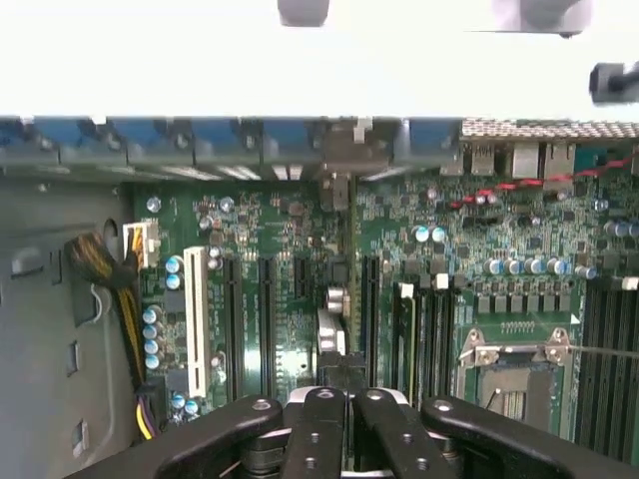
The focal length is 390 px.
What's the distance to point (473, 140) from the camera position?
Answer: It's 199 mm away.
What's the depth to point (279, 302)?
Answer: About 237 mm.
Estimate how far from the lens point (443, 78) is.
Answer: 81 mm.
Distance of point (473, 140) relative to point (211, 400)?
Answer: ~212 mm
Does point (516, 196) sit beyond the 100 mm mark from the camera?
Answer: yes
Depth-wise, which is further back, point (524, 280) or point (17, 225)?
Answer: Point (524, 280) is more distant.
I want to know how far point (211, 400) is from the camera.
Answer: I'd estimate 240 mm.
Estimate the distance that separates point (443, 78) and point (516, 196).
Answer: The distance is about 184 mm.
